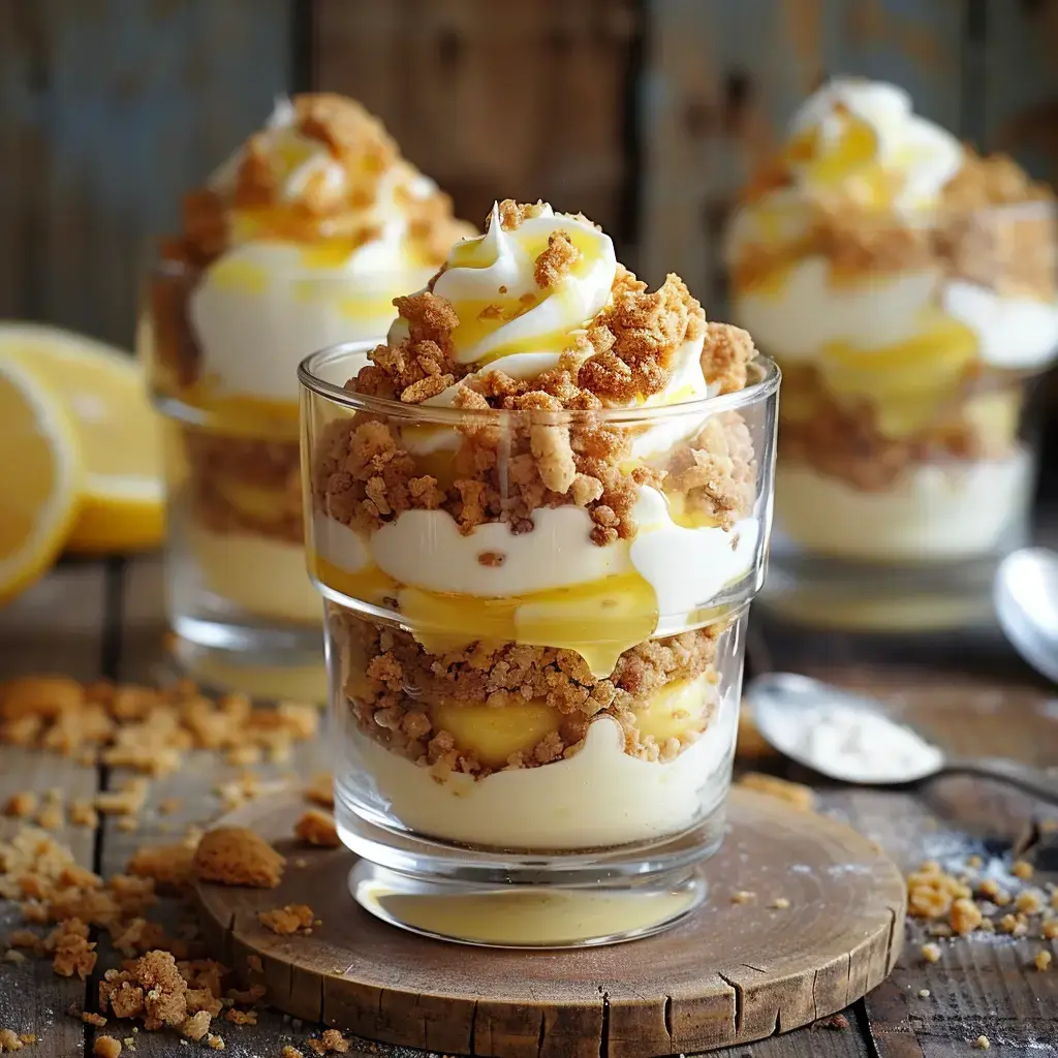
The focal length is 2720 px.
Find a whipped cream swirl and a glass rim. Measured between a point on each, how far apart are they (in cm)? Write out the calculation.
Whipped cream swirl: pixel (517, 290), depth ≈ 46.1 cm
Glass rim: pixel (500, 413), depth ≈ 44.2 cm
Gap in the image plane ≈ 2.2 cm
Depth gap = 46.1 − 44.2 = 1.9 cm
Total distance = √(gap in the image plane² + depth gap²) = √(2.2² + 1.9²) = 2.9 cm
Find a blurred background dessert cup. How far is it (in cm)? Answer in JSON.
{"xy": [249, 344], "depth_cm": 60.2}
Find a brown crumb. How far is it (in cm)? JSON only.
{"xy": [238, 860], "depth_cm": 49.2}
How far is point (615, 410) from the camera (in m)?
0.443
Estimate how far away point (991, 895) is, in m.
0.513
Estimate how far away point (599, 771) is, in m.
0.459
